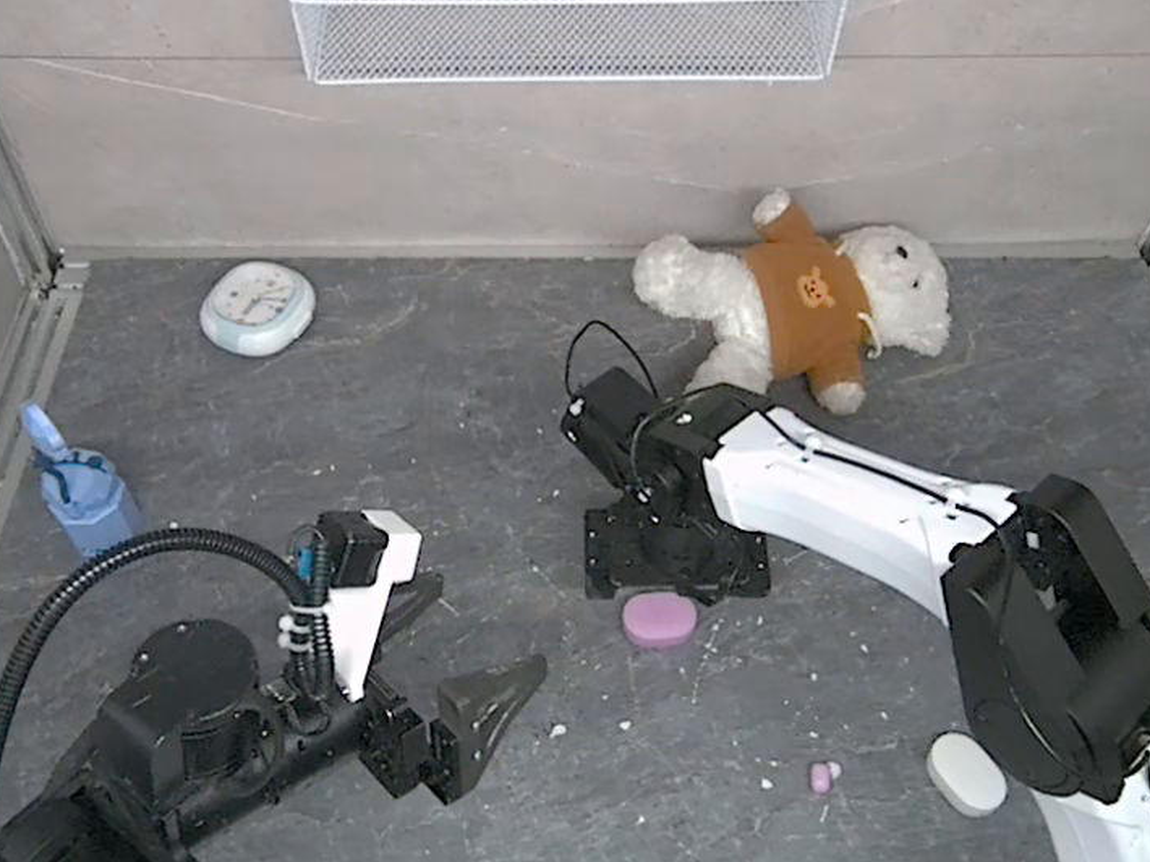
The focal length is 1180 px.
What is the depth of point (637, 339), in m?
1.163
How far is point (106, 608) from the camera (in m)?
0.977
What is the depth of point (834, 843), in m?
0.857
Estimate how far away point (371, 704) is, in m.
0.602
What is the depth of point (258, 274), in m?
1.173
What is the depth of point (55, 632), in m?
0.494
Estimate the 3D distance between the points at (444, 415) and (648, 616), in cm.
28.5
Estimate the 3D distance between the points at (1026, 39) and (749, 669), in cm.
62.2
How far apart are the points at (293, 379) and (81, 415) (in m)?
0.199
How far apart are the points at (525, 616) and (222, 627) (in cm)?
44.8
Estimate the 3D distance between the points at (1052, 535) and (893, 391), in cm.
53.5
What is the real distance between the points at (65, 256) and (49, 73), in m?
0.237
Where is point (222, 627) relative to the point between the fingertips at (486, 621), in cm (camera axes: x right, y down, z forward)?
-11.6, -2.9, -14.2
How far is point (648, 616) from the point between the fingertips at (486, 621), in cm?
28.2
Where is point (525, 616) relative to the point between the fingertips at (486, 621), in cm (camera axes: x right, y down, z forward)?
1.8, 5.8, 27.7
